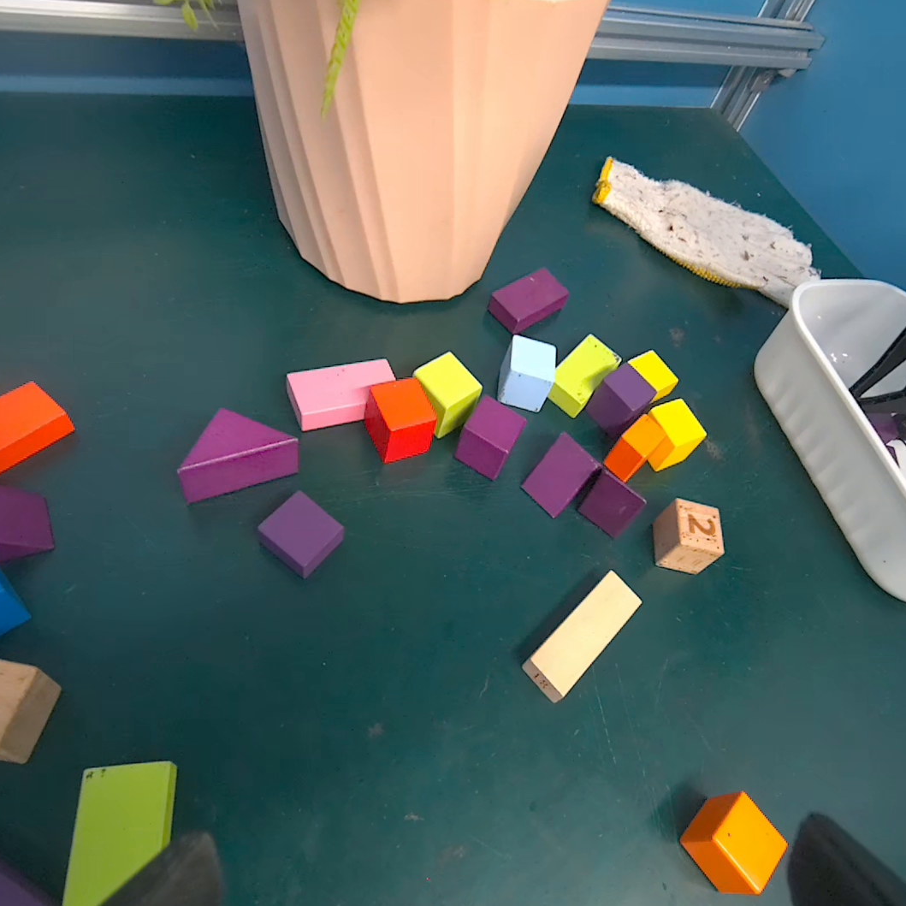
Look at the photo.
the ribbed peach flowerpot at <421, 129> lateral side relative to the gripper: left
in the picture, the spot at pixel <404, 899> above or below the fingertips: below
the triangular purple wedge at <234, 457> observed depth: 10.9 in
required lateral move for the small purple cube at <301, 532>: left
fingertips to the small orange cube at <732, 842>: 8.6 in
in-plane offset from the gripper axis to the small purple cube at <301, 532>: 3.8 in to the left, 1.9 in down
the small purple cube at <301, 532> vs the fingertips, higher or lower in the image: higher
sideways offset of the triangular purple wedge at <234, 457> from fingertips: 5.1 in to the left
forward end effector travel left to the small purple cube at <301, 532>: 7.2 in
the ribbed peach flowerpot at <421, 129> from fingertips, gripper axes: 1.5 in to the left, 4.6 in up, 10.5 in forward
